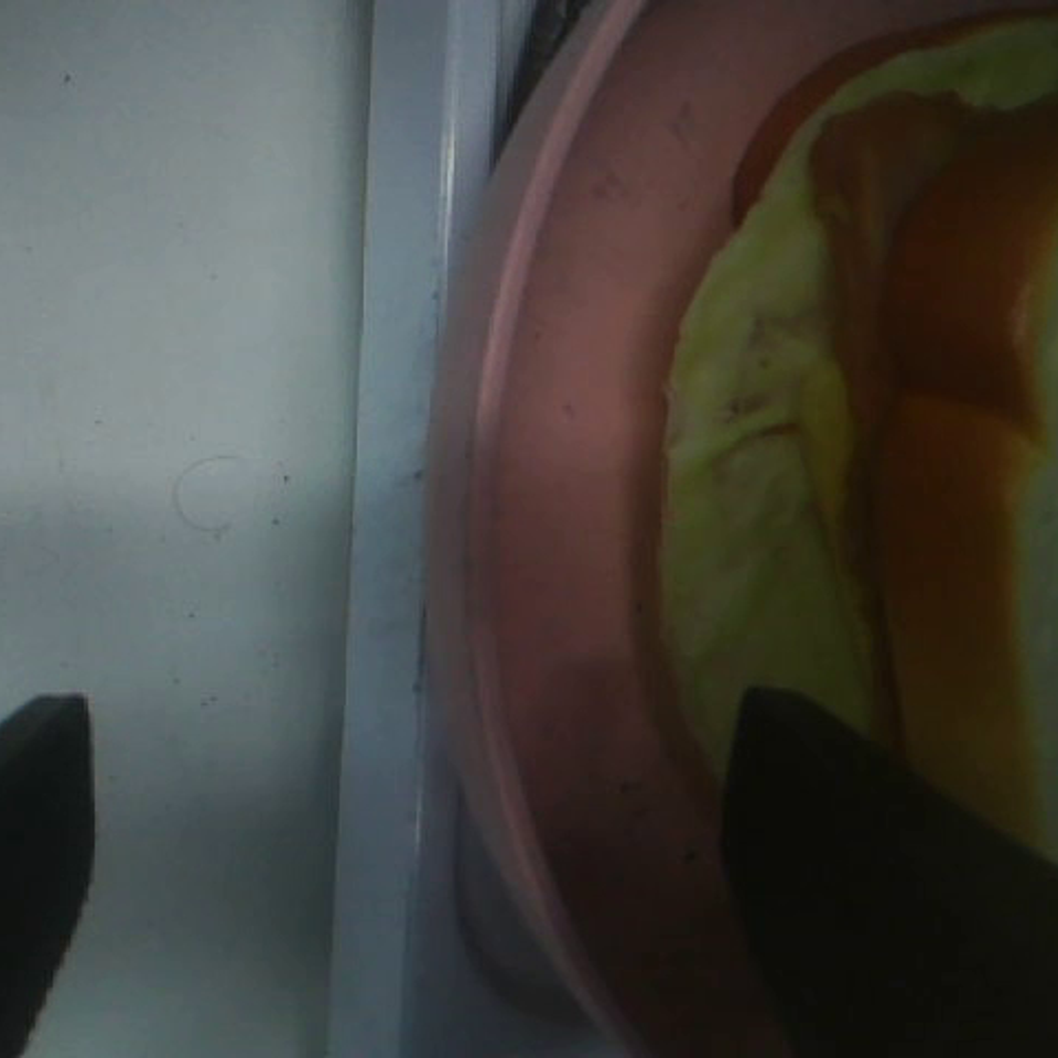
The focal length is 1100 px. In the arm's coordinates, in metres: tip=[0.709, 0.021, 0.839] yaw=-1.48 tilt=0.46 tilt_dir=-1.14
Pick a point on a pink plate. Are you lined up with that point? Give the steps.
Pink plate: at (547, 682)
Where the gripper would land: (187, 557)
Error right in the picture ≈ 0.035 m
Error up in the picture ≈ -0.005 m
Picture right, in the arm's axes = (cos(yaw), sin(yaw)) = (cos(-1.48), sin(-1.48)) = (0.091, -0.996)
Picture up, in the arm's axes = (-sin(yaw), cos(yaw)) = (0.996, 0.091)
Move = error right * picture right + error up * picture up = 0.035 * (0.091, -0.996) + (-0.005) * (0.996, 0.091) = (-0.002, -0.035) m
New position = tip + move = (0.709, 0.021) + (-0.002, -0.035) = (0.707, -0.014) m
Length of the move = sqrt((-0.002)^2 + (-0.035)^2) = 0.035 m
Lined up (within 0.02 m)? 0.035 >= 0.02, so no
